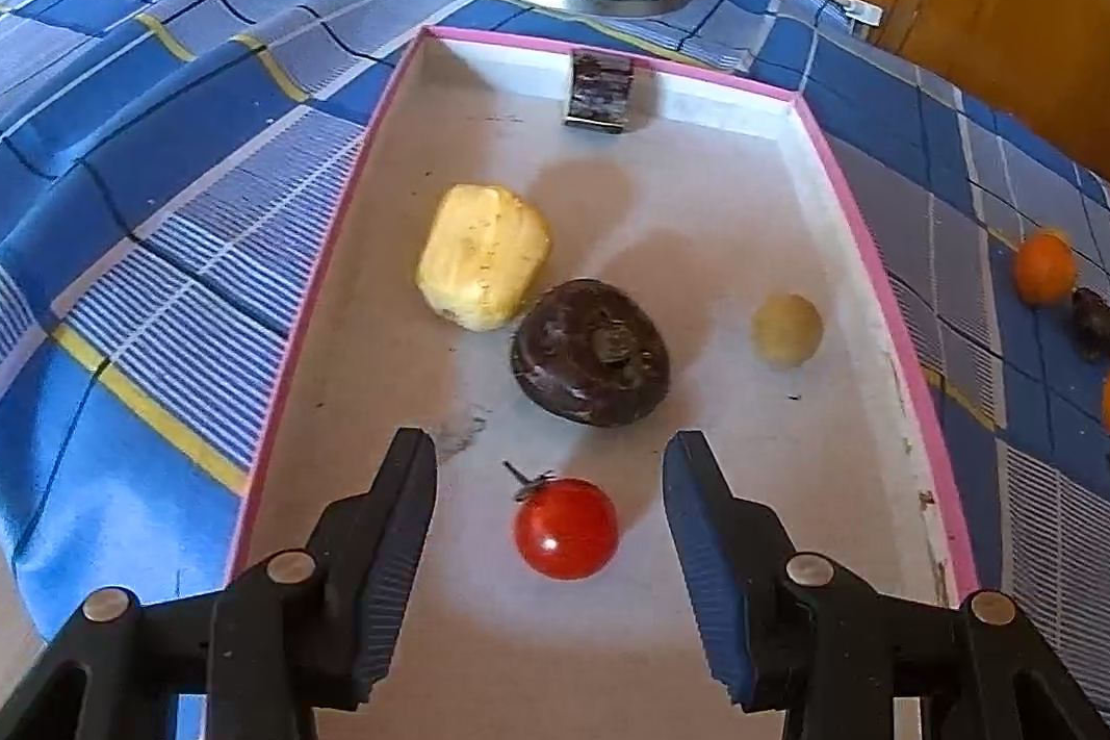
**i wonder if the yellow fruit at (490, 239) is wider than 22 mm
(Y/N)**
Y

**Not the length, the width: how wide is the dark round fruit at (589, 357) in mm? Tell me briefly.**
Something like 45 mm.

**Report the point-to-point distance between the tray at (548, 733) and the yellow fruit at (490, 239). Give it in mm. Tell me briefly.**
approx 139 mm

